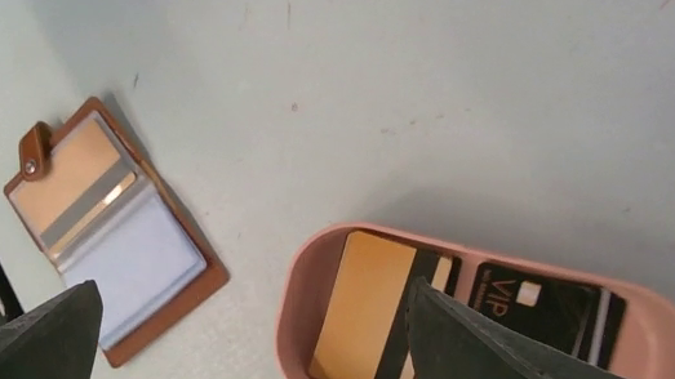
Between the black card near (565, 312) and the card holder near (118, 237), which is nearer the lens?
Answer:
black card
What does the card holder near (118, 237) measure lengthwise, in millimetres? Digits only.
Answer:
168
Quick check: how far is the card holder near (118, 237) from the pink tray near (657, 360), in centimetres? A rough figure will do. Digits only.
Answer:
31
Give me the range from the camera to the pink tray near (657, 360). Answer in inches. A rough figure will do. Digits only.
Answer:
10
